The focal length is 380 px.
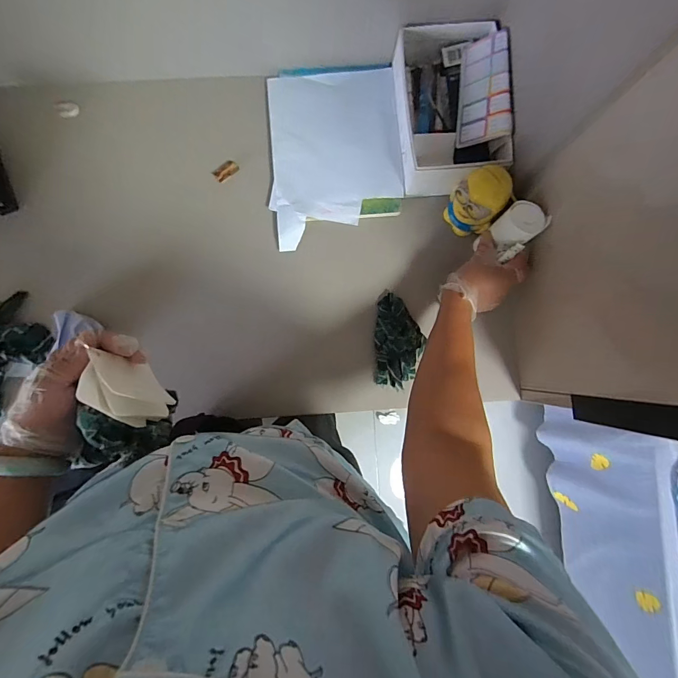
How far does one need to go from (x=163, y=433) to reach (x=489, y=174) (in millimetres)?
520

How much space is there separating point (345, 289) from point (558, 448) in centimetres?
106.2

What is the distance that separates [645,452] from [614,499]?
19.5 cm

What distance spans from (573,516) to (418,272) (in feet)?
3.595

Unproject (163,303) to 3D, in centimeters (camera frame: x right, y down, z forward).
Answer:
(-30.3, -6.2, 65.1)

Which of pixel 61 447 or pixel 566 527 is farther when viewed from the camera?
pixel 566 527

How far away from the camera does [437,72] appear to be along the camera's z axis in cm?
60.6

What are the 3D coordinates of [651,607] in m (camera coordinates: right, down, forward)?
(0.786, 0.676, 0.945)

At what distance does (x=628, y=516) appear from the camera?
3.323 feet

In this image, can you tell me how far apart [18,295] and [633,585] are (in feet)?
5.033

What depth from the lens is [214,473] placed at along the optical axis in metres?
0.307

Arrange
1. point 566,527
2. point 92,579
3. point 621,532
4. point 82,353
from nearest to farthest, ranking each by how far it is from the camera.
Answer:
point 92,579 < point 82,353 < point 621,532 < point 566,527

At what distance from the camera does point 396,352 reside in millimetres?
593

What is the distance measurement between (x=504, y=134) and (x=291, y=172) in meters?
0.325

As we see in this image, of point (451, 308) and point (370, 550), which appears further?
point (451, 308)

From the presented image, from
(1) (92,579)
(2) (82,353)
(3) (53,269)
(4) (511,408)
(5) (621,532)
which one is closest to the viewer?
(1) (92,579)

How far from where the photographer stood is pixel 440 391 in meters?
0.437

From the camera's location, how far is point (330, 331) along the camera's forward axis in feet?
2.037

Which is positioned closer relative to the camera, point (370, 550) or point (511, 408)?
point (370, 550)

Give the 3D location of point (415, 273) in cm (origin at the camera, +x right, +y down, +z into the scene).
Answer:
(12.9, -10.9, 62.9)

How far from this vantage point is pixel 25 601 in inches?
7.95

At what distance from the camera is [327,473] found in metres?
0.382

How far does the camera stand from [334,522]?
242 mm
